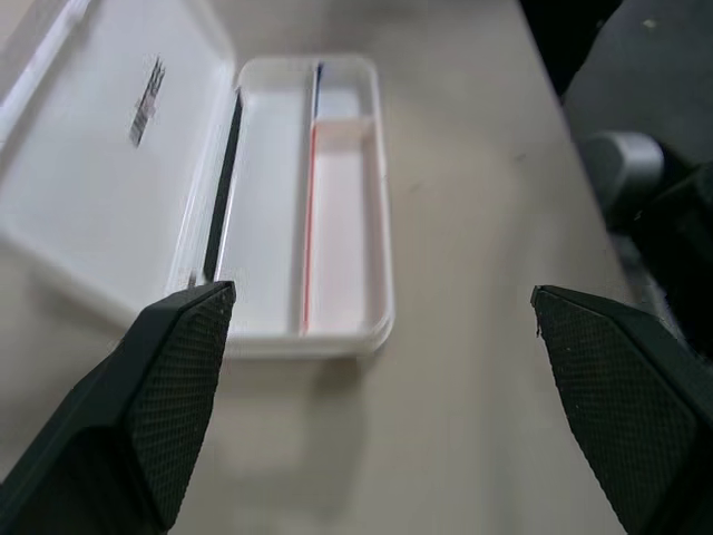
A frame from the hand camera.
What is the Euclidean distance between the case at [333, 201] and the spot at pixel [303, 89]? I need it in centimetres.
Just about 9.6 centimetres.
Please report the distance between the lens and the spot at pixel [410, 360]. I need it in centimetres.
17.7 centimetres from the camera.
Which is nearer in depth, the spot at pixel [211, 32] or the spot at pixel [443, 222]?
That's the spot at pixel [443, 222].
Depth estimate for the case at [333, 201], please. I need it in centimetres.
It's about 22.4 centimetres away.
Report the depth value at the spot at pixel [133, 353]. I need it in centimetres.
I'd estimate 6.8 centimetres.
